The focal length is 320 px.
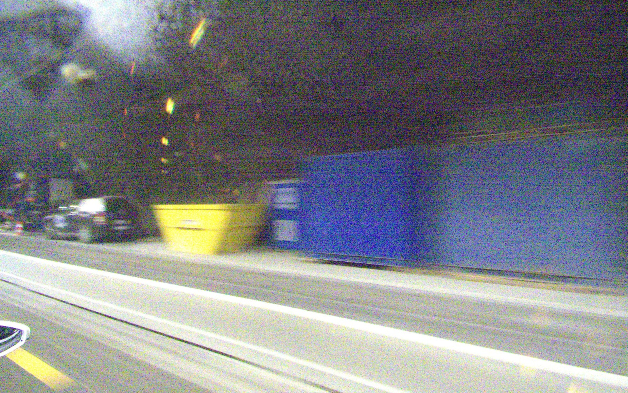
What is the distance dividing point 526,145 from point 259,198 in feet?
31.7

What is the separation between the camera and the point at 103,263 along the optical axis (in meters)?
8.39

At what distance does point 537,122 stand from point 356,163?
364cm

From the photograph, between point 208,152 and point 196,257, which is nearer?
point 196,257

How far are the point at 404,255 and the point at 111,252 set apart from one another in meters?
9.22

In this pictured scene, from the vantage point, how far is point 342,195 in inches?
315

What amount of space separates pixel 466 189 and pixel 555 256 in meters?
1.86

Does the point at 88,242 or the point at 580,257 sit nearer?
the point at 580,257

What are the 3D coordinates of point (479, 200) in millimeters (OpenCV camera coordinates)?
(3284, -40, 6397)

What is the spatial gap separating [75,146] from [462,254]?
71.3ft

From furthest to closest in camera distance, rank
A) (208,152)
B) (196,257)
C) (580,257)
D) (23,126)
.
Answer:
(23,126) > (208,152) > (196,257) > (580,257)

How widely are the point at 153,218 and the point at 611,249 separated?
18.0 meters

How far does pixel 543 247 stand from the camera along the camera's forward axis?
582 cm

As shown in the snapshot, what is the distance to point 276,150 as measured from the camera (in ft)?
40.2

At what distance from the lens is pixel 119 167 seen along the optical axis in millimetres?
18236

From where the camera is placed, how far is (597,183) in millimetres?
5436

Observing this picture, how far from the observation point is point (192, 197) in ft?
51.1

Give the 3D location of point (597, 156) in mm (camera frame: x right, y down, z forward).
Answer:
(4792, -757, 5440)

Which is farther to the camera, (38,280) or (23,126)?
(23,126)

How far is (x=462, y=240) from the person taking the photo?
21.3ft

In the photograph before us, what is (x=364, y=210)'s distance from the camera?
7638 millimetres

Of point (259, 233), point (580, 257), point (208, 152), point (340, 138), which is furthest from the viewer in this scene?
point (208, 152)

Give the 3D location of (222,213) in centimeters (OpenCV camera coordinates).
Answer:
(-271, 32, 950)
